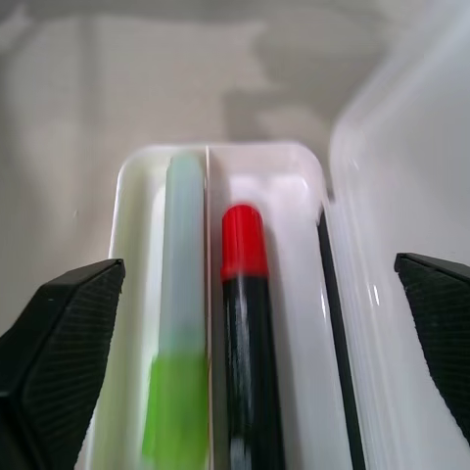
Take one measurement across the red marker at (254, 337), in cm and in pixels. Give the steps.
True size ≈ 1.9 cm
Edges: (224, 339), (272, 336)
Apparent size = √((272 − 224)² + (339 − 336)²) = 48 px
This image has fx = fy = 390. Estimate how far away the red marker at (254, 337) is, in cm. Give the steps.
Depth = focal length × true size ÷ apparent size = 390 × 1.9 ÷ 48 = 15.4 cm
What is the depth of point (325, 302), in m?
0.17
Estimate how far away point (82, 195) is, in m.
0.20
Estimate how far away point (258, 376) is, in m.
0.14
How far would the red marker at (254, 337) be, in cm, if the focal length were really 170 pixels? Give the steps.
Depth = focal length × true size ÷ apparent size = 170 × 1.9 ÷ 48 = 6.7 cm
